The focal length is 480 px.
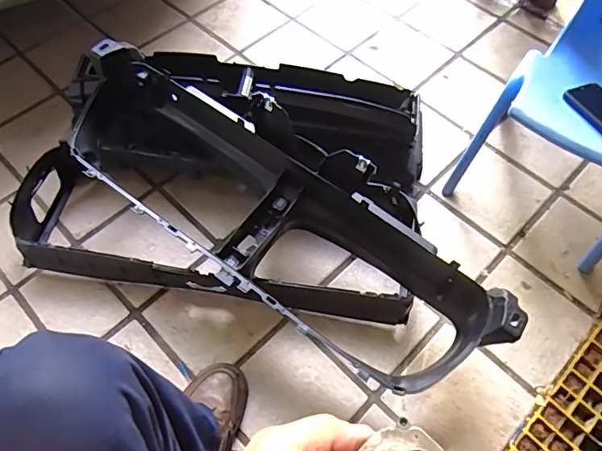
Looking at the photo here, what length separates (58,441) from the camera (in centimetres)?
30.2

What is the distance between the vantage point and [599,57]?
0.94 meters

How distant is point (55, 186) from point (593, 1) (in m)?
1.13

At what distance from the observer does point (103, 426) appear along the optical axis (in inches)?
13.08

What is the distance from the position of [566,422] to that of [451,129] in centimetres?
68.9

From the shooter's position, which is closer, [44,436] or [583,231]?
[44,436]

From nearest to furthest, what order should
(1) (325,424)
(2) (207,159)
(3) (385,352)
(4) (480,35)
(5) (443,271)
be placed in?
(1) (325,424) → (5) (443,271) → (3) (385,352) → (2) (207,159) → (4) (480,35)

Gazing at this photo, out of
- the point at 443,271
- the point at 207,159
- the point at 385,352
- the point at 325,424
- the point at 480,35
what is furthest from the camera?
the point at 480,35

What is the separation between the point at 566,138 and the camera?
2.762 feet

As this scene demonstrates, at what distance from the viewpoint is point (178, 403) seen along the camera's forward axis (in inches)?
21.63

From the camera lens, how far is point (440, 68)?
4.283 ft

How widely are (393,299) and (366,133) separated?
34.5 centimetres

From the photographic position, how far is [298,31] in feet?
4.55

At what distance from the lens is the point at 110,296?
3.144ft

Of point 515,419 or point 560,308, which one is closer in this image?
point 515,419

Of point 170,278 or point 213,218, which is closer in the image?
point 170,278

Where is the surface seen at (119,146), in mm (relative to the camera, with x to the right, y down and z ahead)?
(-397, -173, 1040)

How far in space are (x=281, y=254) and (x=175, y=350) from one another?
0.28 meters

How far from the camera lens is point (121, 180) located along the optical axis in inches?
41.97

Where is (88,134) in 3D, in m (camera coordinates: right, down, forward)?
(-0.390, -0.166, 0.869)

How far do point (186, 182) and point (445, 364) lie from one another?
65.8 centimetres

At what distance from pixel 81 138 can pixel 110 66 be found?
0.14 meters

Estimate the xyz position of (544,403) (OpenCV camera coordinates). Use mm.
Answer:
(436, 319, 880)
